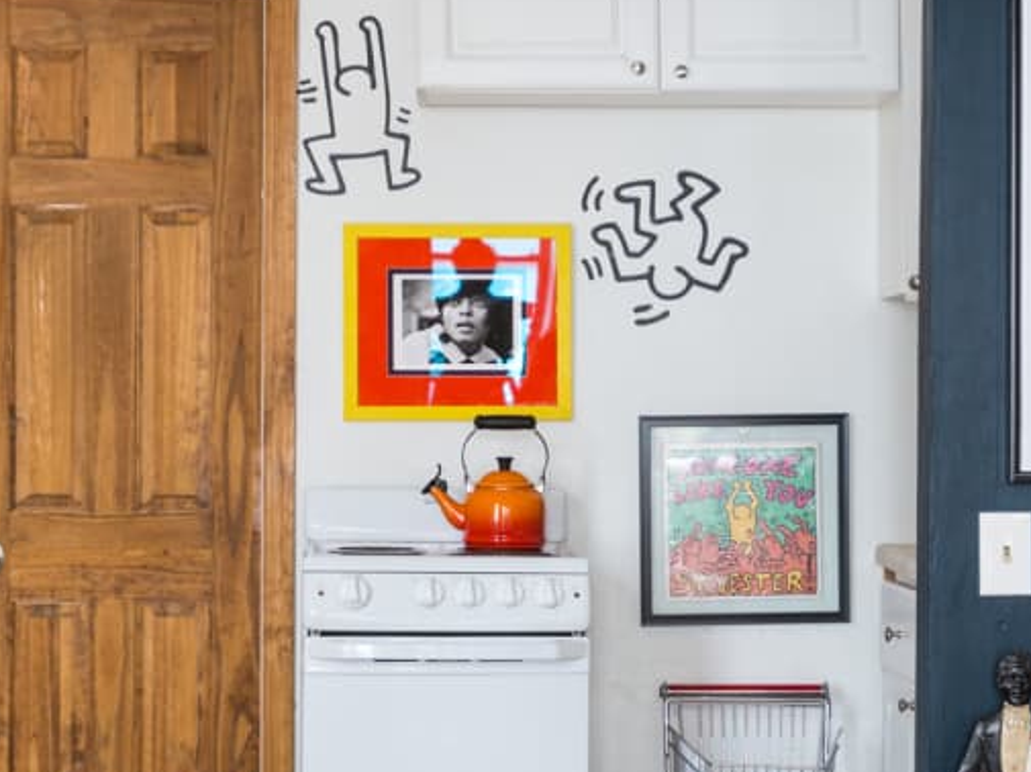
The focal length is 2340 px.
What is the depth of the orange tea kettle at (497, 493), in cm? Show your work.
Endpoints: (484, 414), (484, 553)
Actual span: about 28.6 cm
Span in the image = 553 - 414 = 139 px
Distance from the camera = focal length * actual span / span in the image = 2340 * 28.6 / 139 = 481.5 cm
